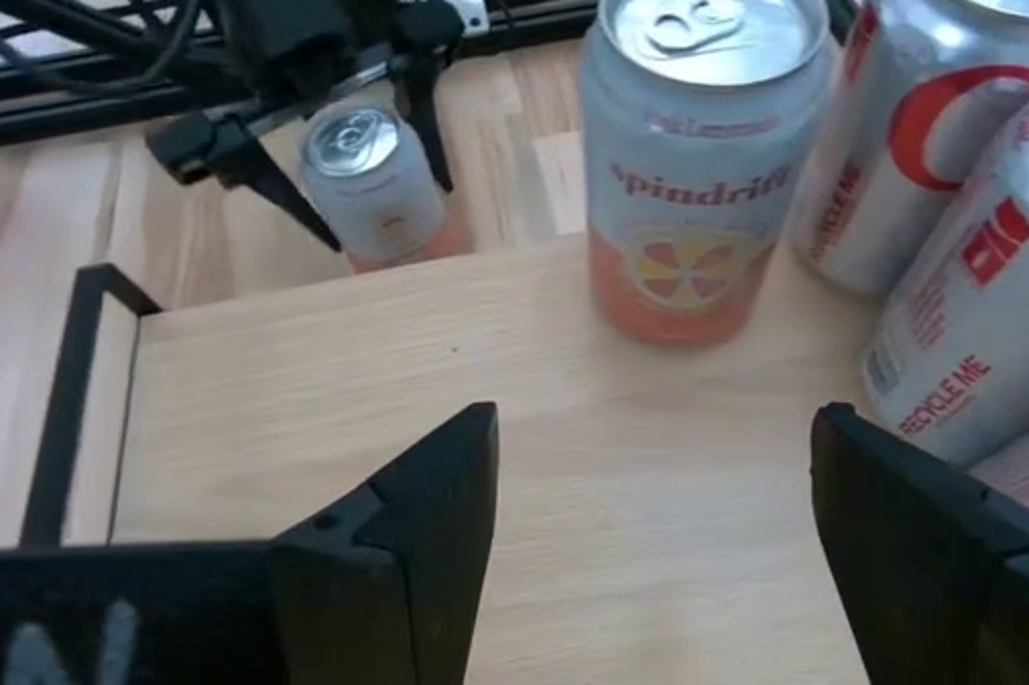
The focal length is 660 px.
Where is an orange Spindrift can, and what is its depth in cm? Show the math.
Position in the image: (702, 147)
Opposite edges: (584, 150), (808, 150)
Size in the image = 808 − 584 = 224 px
Real size ≈ 5.7 cm
Distance from the camera = focal length × real size / size in the image = 660 × 5.7 / 224 = 16.8 cm
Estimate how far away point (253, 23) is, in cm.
31.7
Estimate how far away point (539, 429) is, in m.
0.234
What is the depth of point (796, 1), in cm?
16.0
